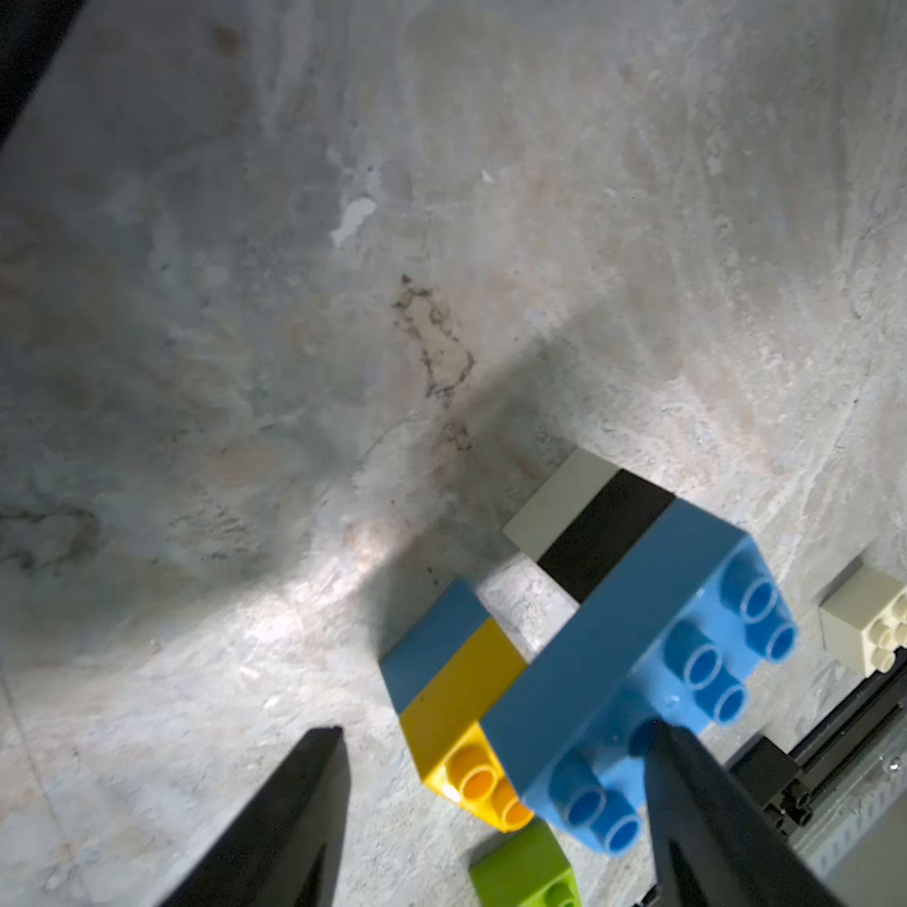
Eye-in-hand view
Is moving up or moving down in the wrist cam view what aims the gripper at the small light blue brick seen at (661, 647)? up
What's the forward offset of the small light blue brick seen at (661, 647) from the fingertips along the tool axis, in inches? 0.4 inches
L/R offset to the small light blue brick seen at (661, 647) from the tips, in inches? 1.2 inches right
